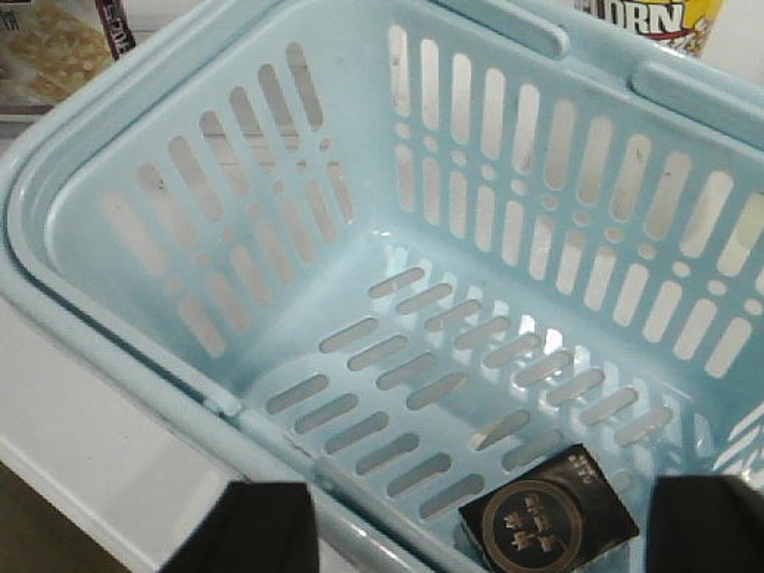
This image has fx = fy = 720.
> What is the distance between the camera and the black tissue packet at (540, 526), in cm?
The camera is 35.4 centimetres from the black tissue packet at (540, 526).
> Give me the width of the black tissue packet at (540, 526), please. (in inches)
The black tissue packet at (540, 526): about 2.0 inches.
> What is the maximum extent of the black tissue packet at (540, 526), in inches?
Somewhere around 2.9 inches.
